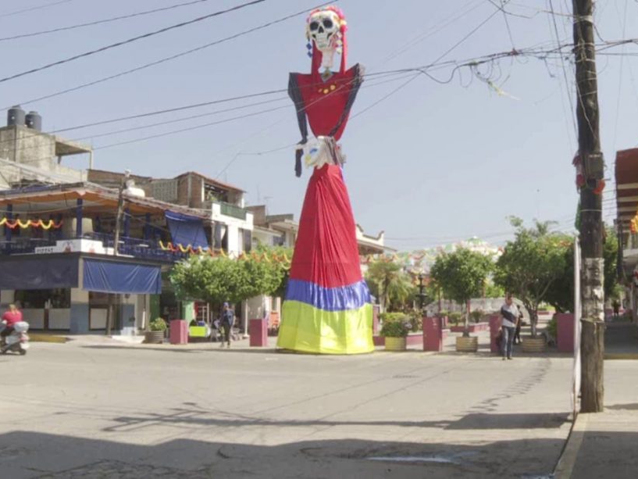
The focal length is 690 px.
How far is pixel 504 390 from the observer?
41.3 ft

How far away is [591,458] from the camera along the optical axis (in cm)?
624

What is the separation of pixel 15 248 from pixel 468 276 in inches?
906

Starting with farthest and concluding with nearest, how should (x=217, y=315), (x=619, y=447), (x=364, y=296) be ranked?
(x=217, y=315) > (x=364, y=296) > (x=619, y=447)

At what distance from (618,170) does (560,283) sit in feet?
24.4

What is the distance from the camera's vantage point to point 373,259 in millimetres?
34238

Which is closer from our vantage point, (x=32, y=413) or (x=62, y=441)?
(x=62, y=441)

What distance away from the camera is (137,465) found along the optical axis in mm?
6851

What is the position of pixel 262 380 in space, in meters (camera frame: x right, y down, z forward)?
(-1.24, 3.10, 15.18)

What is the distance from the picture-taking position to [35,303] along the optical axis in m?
36.7

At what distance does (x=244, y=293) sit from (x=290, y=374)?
47.7 feet

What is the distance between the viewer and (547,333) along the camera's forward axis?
2622 centimetres

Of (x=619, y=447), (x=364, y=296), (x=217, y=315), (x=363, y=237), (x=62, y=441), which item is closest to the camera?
(x=619, y=447)

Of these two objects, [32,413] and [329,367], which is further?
[329,367]

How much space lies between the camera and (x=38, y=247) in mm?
33937

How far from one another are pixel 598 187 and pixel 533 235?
52.8 feet

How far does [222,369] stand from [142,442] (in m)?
9.72

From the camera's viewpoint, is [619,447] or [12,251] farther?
[12,251]

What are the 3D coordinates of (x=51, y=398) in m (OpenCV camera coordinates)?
(-4.72, 2.79, 12.10)

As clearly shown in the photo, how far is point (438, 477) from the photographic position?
626cm

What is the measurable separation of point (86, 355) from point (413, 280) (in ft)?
99.4

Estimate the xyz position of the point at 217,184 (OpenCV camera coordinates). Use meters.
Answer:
(-6.73, -3.67, 45.61)

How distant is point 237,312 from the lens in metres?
45.4
